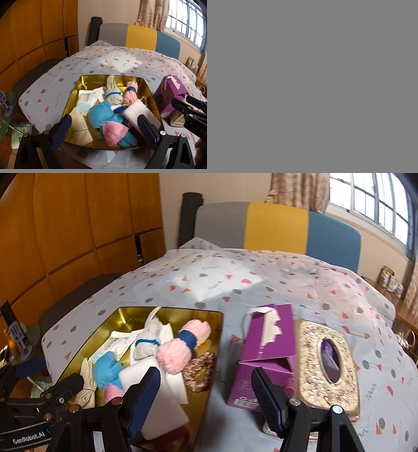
[INFO] pixel x=145, y=64 z distance from camera (cm): 62.4
[INFO] depth to the gold tin at x=83, y=82 (cm): 36.9
[INFO] depth at pixel x=152, y=110 (cm): 23.8
[INFO] pixel x=54, y=109 depth estimate (cm): 26.5
